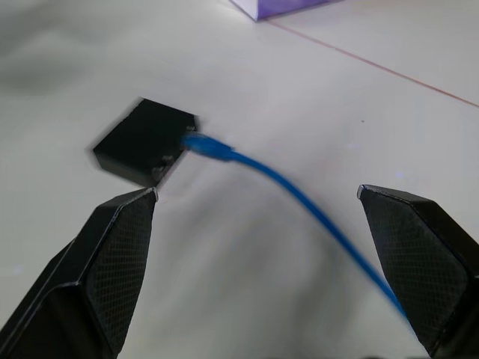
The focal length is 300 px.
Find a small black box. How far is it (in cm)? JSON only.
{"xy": [140, 149], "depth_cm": 17.5}
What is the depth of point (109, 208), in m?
0.075
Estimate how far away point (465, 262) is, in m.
0.058
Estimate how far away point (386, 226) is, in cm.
8.5
